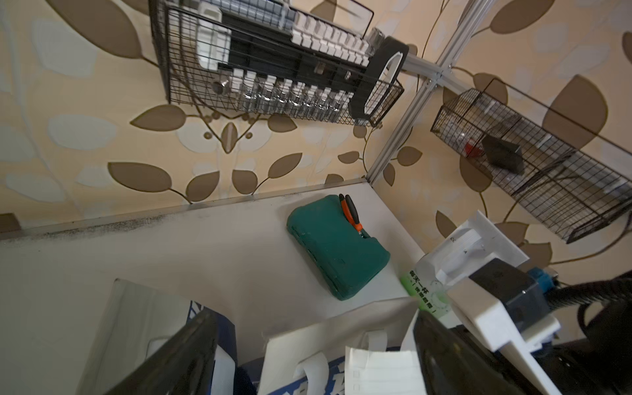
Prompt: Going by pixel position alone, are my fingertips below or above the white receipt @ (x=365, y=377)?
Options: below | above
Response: above

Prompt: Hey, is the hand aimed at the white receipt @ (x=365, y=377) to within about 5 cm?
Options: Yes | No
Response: No

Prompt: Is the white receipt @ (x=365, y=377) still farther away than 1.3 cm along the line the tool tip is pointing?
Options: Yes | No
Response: Yes

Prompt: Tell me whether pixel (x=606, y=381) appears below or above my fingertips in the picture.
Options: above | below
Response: below

